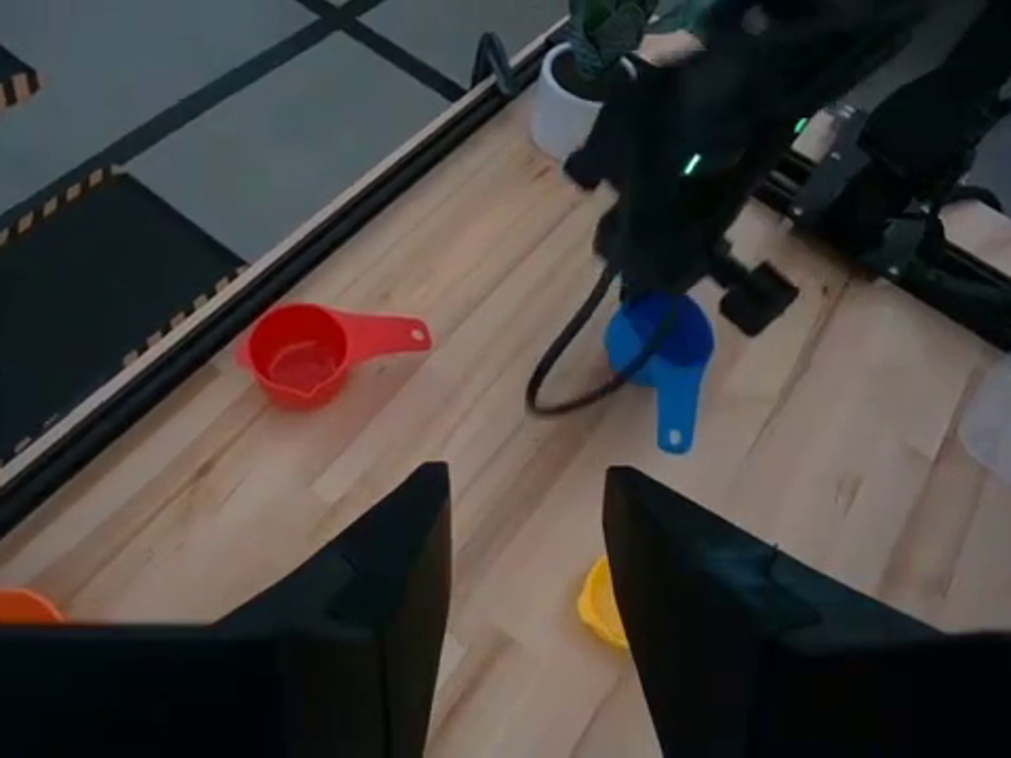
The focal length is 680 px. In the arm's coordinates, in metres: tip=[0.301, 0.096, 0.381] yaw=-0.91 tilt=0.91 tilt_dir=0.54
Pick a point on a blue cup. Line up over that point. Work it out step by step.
Blue cup: at (672, 369)
Going straight down, the gripper lands at: (404, 731)
Gap right in the image ≈ 0.174 m
Gap up in the image ≈ 0.225 m
Image right, in the arm's axes = (cos(yaw), sin(yaw)) = (cos(-0.91), sin(-0.91)) = (0.614, -0.790)
Image up, in the arm's axes = (-sin(yaw), cos(yaw)) = (0.790, 0.614)
Move = gap right × image right + gap up × image up = 0.174 × (0.614, -0.790) + 0.225 × (0.790, 0.614) = (0.285, 0.001) m
Goal = tip + move = (0.301, 0.096) + (0.285, 0.001) = (0.586, 0.097) m
Length of the move = √(0.285² + 0.001²) = 0.285 m
Lined up before the move (within 0.02 m)? 0.285 ≥ 0.02, so no
